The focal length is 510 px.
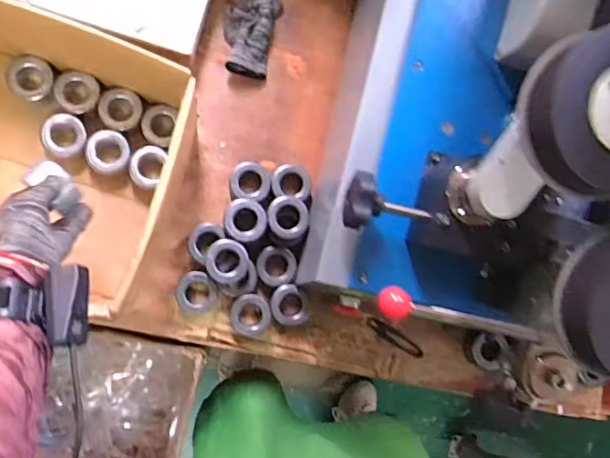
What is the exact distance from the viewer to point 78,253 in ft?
2.40

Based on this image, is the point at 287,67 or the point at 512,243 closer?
the point at 512,243

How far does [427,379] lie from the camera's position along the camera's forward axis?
82.8 cm

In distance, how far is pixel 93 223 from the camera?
738 millimetres

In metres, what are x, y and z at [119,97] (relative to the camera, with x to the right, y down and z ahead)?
(-0.263, -0.186, 0.720)

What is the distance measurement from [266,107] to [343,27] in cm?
17.9

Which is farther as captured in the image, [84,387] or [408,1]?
[84,387]

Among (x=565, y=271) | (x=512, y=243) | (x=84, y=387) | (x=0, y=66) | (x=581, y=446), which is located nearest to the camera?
(x=565, y=271)

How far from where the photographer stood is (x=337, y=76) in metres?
0.83

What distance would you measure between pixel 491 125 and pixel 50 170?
0.50 m

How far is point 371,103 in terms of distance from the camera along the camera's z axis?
0.62m

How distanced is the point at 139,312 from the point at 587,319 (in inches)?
22.76

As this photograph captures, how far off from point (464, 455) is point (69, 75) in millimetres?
1319

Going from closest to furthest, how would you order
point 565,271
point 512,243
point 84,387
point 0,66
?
1. point 565,271
2. point 512,243
3. point 0,66
4. point 84,387

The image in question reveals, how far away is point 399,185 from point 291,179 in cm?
20.2

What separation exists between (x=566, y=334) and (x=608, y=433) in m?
1.41

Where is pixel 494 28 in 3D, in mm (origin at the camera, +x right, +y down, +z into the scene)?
(224, -236, 627)

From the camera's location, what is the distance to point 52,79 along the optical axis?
2.331ft

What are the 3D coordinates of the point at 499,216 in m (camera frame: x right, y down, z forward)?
(0.191, -0.012, 0.517)

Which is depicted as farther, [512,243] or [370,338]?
[370,338]

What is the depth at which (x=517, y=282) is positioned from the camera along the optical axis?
0.58m

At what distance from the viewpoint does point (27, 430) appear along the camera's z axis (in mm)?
387

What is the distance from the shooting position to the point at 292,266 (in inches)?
30.18
